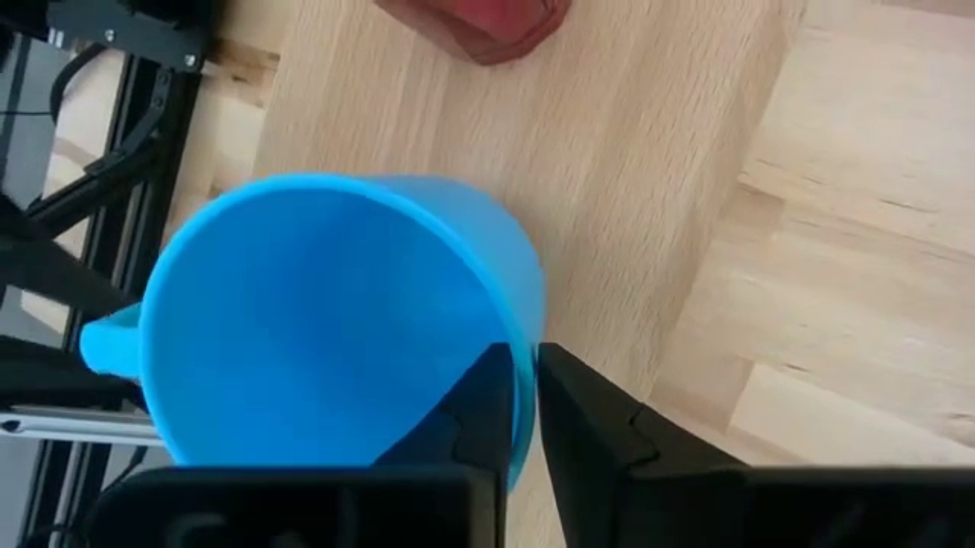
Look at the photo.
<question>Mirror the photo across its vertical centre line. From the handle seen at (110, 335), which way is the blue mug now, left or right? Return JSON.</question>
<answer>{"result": "left"}</answer>
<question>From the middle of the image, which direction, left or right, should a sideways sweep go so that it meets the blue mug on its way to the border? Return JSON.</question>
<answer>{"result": "left"}</answer>
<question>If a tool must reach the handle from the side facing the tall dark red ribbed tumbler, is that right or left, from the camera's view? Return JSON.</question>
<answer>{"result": "right"}</answer>
